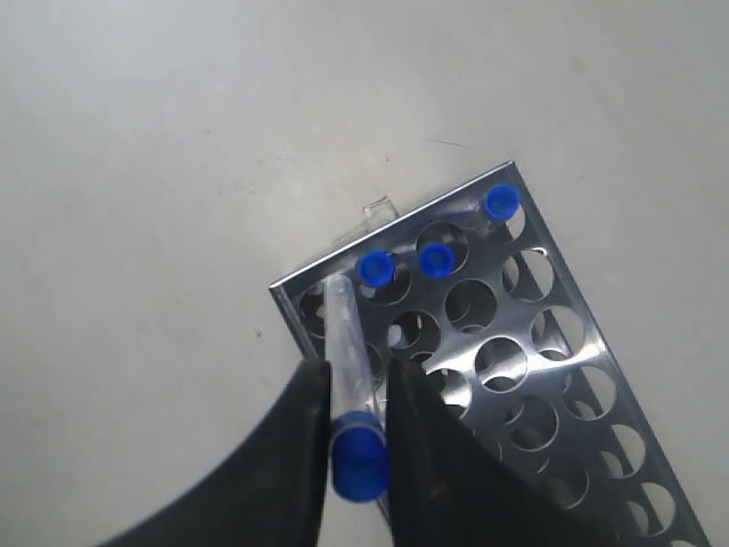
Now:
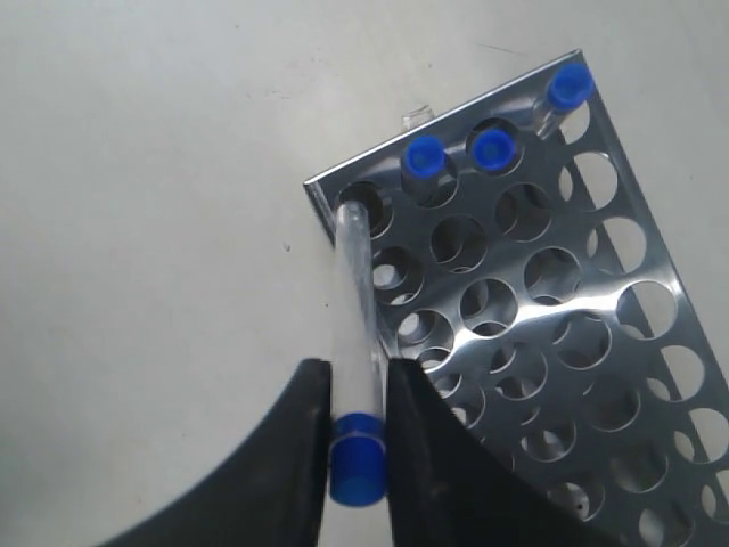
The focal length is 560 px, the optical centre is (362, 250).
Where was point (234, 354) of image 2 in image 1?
[207, 441]
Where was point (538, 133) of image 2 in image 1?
[479, 234]
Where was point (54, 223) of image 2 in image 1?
[31, 320]
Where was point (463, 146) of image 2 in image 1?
[413, 247]
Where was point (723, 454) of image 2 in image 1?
[672, 522]
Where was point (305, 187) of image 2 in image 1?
[270, 290]
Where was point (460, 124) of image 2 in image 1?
[412, 225]
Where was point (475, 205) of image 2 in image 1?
[427, 300]
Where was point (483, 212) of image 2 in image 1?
[435, 306]
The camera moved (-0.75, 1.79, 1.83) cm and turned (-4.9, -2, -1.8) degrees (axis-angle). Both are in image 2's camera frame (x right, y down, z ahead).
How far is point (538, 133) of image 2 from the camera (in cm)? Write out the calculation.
Match in image 1: (479, 234)
Lens distortion: small
Corrected for the turn = (479, 234) rotated by (4.9, 2, 1.8) degrees = (502, 190)
Parallax in y = 190 - 133 = 57 px
Pixels from centre = 190 - 250 = -60 px
Depth = (focal length × move down - pixels from centre × move ahead) / parallax = (560 × 1.79 - (-60) × 1.83) / 57 = (1002.4 - (-109.8)) / 57 = 1112.2 / 57 = 19.5 cm
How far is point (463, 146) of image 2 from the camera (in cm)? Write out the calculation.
Match in image 1: (413, 247)
Lens distortion: small
Corrected for the turn = (413, 247) rotated by (4.9, 2, 1.8) degrees = (434, 201)
Parallax in y = 201 - 146 = 55 px
Pixels from centre = 201 - 250 = -49 px
Depth = (focal length × move down - pixels from centre × move ahead) / parallax = (560 × 1.79 - (-49) × 1.83) / 55 = (1002.4 - (-89.67)) / 55 = 1092.07 / 55 = 19.9 cm
